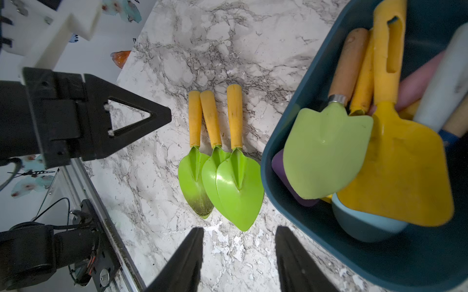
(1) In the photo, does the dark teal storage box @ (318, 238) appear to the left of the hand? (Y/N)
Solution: N.
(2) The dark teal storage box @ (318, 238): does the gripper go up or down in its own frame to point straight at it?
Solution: Down.
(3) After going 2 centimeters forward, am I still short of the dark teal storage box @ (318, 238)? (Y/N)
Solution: Y.
